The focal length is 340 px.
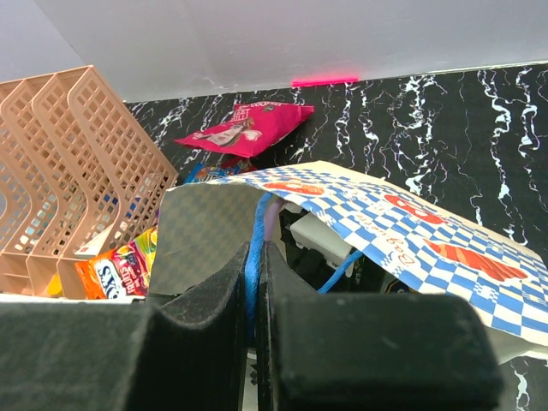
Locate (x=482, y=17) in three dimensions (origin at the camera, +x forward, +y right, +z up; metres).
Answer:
(0.606, 0.379, 0.348)

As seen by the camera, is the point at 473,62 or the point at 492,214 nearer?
the point at 492,214

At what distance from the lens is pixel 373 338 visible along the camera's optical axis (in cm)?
3.2

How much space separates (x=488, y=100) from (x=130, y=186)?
669 millimetres

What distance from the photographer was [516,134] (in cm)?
54.5

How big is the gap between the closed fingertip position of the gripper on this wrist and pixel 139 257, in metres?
0.431

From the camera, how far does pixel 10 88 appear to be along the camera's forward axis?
0.615m

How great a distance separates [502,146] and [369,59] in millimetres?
332

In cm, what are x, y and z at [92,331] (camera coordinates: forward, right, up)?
(3.2, -1.7, -1.2)

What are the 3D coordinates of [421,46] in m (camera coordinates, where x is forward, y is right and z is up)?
(0.674, 0.297, 0.327)

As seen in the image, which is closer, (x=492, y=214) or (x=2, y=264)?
(x=492, y=214)

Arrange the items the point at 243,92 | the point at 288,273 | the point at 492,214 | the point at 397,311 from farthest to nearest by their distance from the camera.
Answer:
the point at 243,92
the point at 492,214
the point at 288,273
the point at 397,311

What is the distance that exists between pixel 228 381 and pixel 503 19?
30.51 inches

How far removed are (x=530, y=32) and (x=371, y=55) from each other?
28.1cm

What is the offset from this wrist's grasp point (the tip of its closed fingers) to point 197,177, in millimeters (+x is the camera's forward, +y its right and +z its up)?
(541, -150, 80)

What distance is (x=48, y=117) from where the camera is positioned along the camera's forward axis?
0.543 m

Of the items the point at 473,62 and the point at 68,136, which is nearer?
the point at 68,136

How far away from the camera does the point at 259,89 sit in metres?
0.843

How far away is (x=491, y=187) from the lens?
50.5 centimetres

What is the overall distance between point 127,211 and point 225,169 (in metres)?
0.199

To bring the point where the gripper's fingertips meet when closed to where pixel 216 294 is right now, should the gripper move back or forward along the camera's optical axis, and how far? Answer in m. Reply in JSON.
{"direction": "back", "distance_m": 0.063}

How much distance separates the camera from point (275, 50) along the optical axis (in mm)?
770

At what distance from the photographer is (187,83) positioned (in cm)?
92.0

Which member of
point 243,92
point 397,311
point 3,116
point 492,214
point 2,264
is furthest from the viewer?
point 243,92

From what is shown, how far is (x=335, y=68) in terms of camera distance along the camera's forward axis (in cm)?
76.2

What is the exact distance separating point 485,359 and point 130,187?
65.2 cm

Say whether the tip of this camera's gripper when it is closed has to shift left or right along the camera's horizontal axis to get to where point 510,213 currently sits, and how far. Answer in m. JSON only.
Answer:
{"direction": "right", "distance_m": 0.343}
